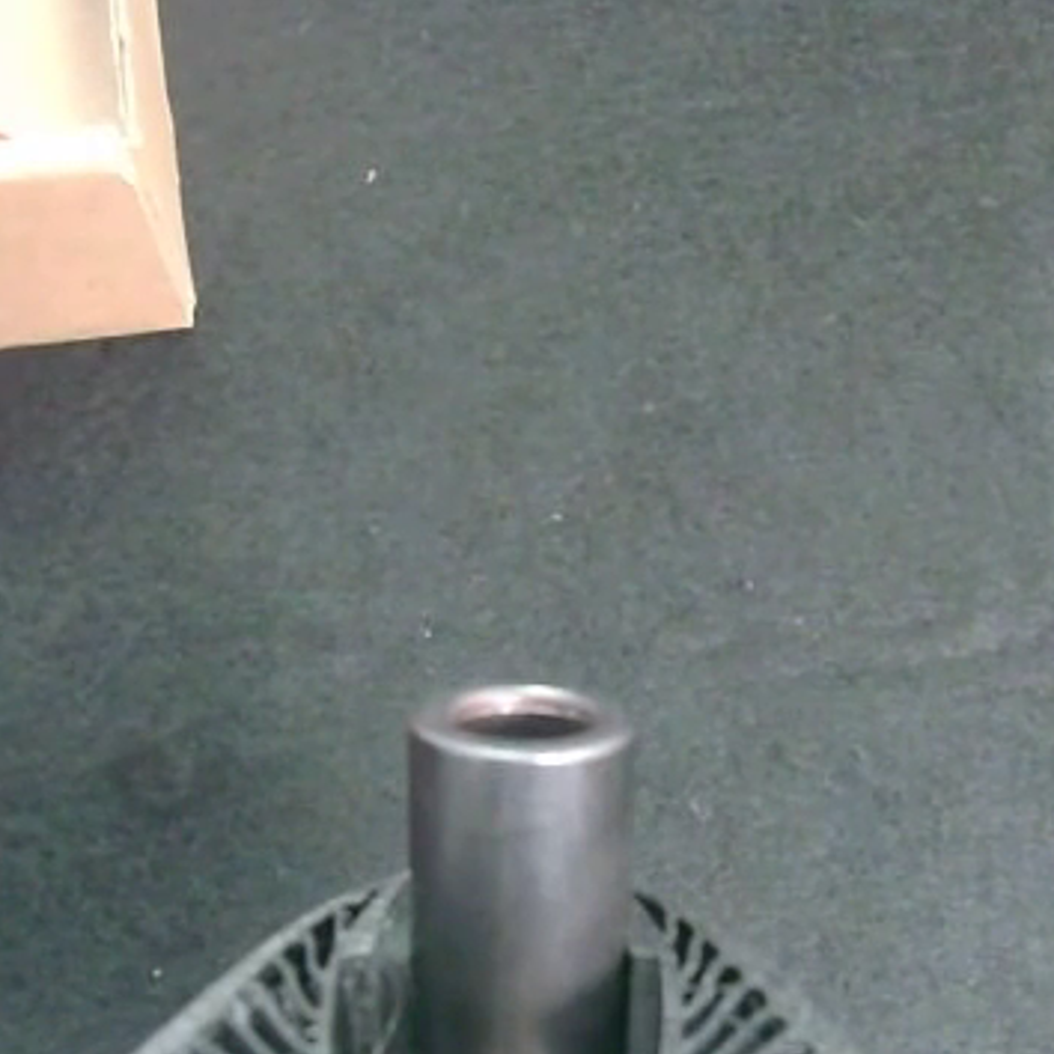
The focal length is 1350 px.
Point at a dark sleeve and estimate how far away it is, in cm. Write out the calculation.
Pixel: (519, 888)
Edges: (415, 914), (623, 914)
Apparent size = 623 - 415 = 208 px
Real size ≈ 1.8 cm
Depth = focal length × real size / apparent size = 1350 × 1.8 / 208 = 11.7 cm
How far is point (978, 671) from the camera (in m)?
0.214
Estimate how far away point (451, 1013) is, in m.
0.117
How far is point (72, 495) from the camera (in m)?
0.216
